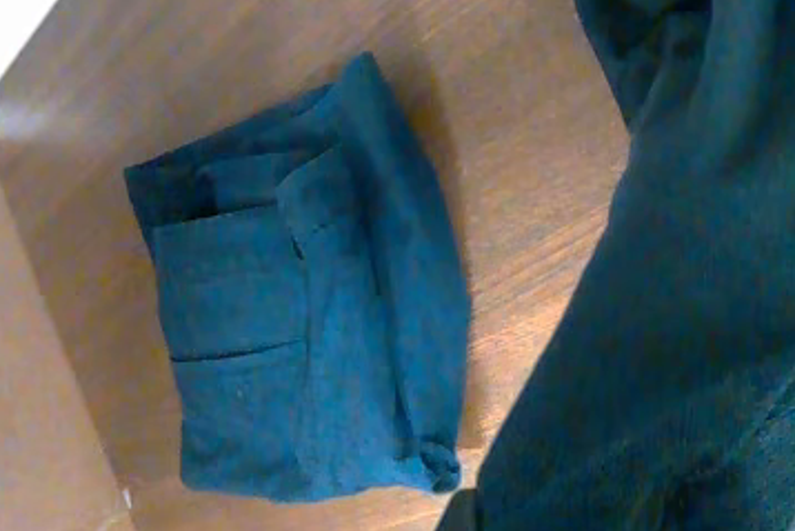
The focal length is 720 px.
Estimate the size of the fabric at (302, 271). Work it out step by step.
Physical span ≈ 26.5 cm
Endpoints: (272, 109), (345, 493)
Span in pixels = √((345 - 272)² + (493 - 109)²) = 391 px
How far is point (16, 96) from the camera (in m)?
0.683
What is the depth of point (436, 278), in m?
0.428
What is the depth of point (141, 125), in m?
0.593
